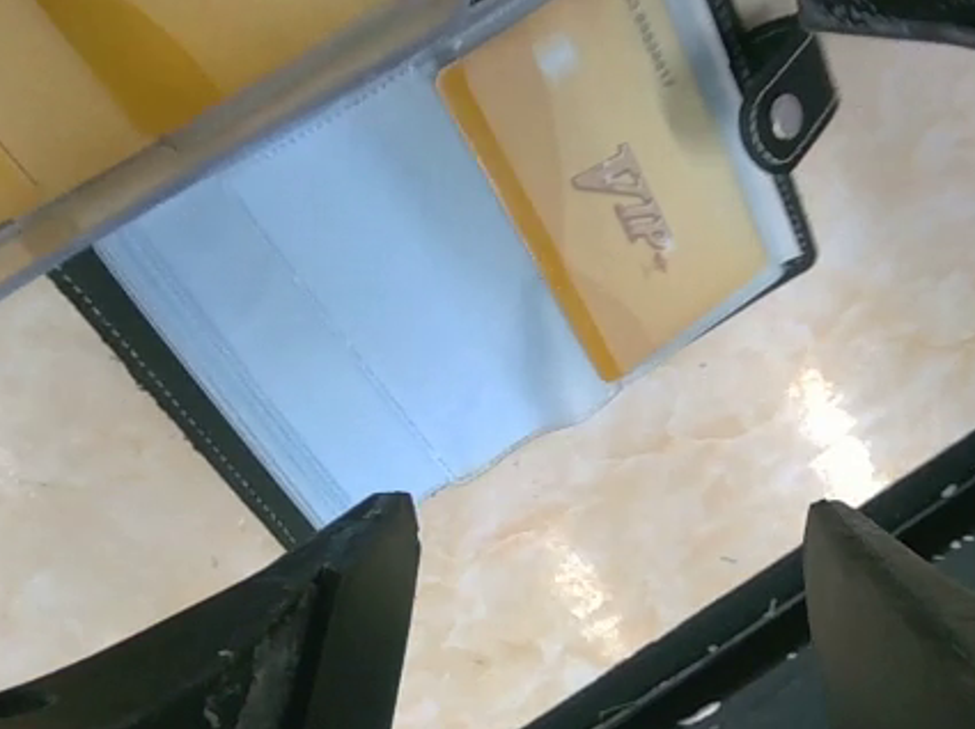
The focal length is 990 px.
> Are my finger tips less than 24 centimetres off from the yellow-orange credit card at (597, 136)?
Yes.
